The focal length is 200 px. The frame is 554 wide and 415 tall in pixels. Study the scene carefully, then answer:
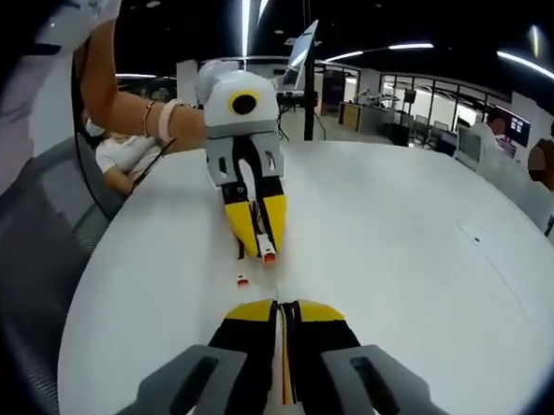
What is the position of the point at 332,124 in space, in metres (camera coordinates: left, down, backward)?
(-1.485, -2.239, -4.845)

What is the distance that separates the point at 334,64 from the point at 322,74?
0.82 metres

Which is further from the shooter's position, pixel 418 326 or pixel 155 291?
pixel 155 291

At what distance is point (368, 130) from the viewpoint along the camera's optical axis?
13.872 ft

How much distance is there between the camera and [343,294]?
6.23 inches

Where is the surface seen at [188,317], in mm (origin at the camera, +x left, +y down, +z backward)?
(75, 92, -136)

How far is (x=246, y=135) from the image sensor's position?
0.20 meters

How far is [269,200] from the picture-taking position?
176 millimetres

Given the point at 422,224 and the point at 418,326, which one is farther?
the point at 422,224

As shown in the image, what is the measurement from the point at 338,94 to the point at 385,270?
618.8 cm

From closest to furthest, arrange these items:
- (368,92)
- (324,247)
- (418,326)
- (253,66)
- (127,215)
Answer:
1. (418,326)
2. (324,247)
3. (127,215)
4. (368,92)
5. (253,66)

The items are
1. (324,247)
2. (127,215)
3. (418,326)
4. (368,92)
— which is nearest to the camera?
(418,326)

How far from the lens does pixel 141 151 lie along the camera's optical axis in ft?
2.16

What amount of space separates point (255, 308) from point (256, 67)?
22.007 feet

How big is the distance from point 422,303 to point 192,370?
0.20 meters

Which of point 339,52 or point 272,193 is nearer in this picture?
point 272,193

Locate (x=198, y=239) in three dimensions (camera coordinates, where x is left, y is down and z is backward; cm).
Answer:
(9.2, 3.8, -21.8)

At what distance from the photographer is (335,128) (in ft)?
14.71

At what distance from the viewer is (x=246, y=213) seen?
0.17 meters

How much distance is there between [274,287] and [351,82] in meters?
6.78

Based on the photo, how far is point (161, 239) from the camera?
8.45 inches

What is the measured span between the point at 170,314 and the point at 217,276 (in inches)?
2.37

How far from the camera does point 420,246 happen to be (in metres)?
0.20
